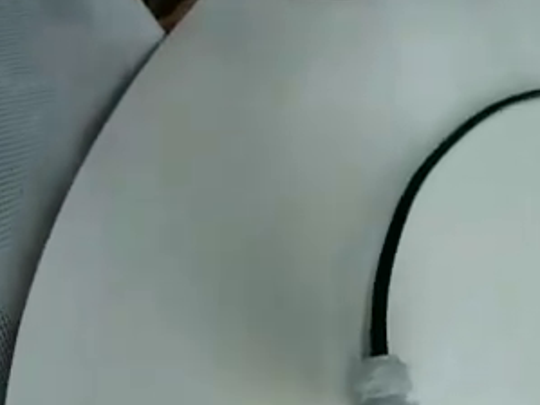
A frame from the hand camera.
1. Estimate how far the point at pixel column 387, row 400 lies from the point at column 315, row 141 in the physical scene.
144 mm
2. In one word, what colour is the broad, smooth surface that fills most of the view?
White
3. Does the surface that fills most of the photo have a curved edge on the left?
Yes, its left edge is curved.
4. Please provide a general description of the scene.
A smooth, pale surface with a rounded edge fills most of the view. On the right, a curved black cable extends out of the frame, and its lower end meets a translucent, whitish piece. A grey textured material is visible along the left side, with a small brown area at the top.
